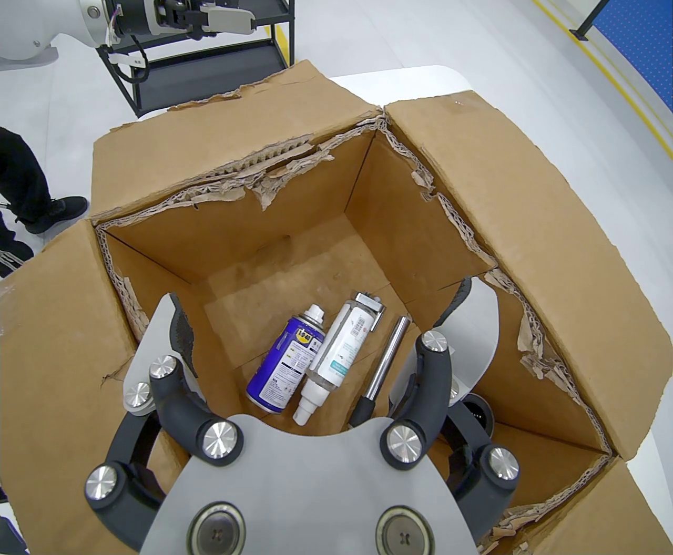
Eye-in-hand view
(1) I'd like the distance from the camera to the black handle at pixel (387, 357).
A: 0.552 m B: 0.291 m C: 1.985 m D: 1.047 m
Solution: B
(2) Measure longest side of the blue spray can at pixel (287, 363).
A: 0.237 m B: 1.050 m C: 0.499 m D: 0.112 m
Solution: D
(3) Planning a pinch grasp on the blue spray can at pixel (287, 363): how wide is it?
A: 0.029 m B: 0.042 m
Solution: B
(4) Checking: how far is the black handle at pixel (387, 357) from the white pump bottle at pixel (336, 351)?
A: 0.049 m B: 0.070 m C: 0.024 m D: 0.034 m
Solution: B
